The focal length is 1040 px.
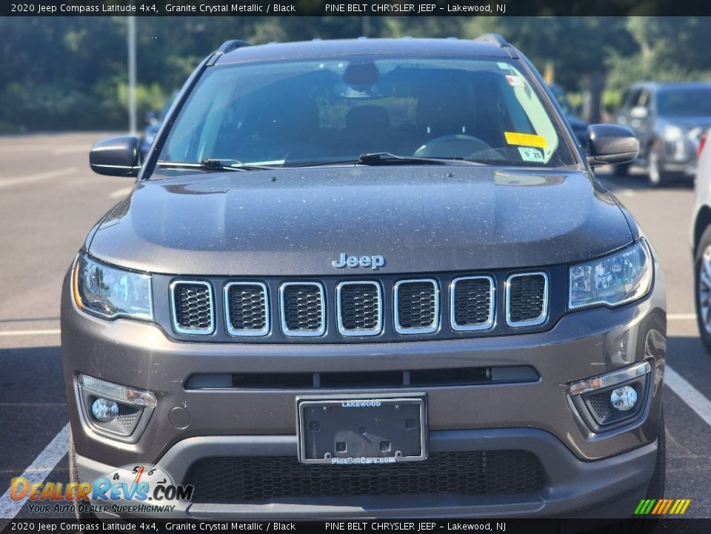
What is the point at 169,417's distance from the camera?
2.94 m

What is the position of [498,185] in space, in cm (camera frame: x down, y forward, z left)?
(-28, 358, -49)

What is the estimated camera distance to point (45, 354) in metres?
6.39

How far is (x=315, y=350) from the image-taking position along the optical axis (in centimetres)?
287

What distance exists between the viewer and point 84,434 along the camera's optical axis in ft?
10.3

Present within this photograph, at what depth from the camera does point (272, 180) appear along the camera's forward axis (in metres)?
3.73

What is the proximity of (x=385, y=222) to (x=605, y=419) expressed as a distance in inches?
34.1

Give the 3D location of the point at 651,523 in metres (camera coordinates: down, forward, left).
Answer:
(0.83, 3.38, -0.96)

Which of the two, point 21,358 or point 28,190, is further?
point 28,190

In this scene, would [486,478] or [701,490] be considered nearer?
[486,478]

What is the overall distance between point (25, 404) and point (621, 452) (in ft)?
11.1

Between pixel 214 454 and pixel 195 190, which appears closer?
pixel 214 454

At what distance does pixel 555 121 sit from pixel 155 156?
65.3 inches

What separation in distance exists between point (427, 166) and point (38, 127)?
5127 cm

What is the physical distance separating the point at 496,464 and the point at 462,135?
1.73 metres

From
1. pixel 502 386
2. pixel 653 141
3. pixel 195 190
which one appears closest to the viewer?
pixel 502 386

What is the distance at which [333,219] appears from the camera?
3.18m

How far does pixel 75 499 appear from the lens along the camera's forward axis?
329 cm

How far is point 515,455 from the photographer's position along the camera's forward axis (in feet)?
9.73

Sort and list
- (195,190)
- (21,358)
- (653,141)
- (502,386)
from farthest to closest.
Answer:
(653,141) > (21,358) > (195,190) > (502,386)

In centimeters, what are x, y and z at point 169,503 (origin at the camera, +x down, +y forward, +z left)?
(67, 297, 53)

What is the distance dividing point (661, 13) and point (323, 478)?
245 ft

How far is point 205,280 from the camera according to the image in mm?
2969
